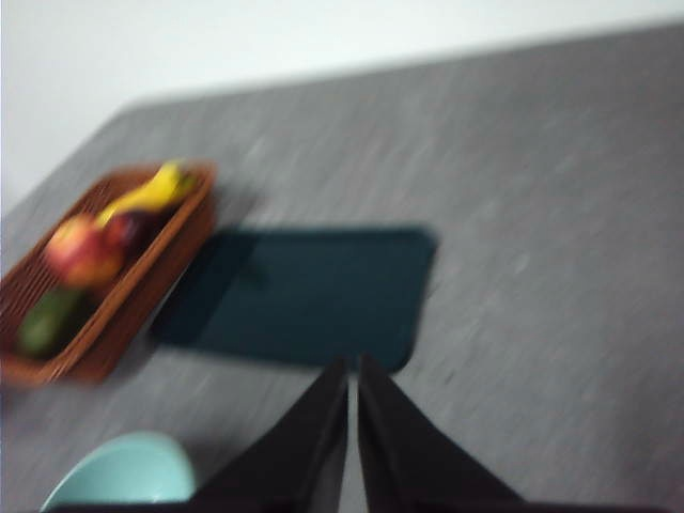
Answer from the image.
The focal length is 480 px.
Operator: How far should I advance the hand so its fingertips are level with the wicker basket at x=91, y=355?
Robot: 26.8 cm
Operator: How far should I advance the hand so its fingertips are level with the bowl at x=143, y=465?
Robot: 16.3 cm
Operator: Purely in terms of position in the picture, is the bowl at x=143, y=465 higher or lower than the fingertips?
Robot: lower
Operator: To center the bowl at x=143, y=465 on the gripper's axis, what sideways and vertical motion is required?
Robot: left: 14.7 cm / down: 19.2 cm
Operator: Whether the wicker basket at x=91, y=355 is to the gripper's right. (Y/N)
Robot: N
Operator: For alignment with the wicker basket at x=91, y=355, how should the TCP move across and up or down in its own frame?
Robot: left: 23.2 cm / down: 16.8 cm
